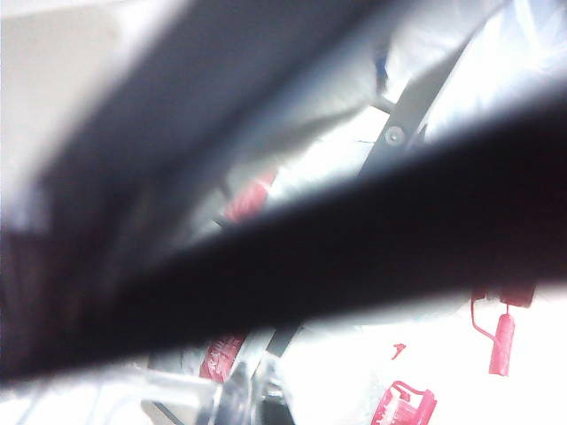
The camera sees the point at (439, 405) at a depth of 53 cm.
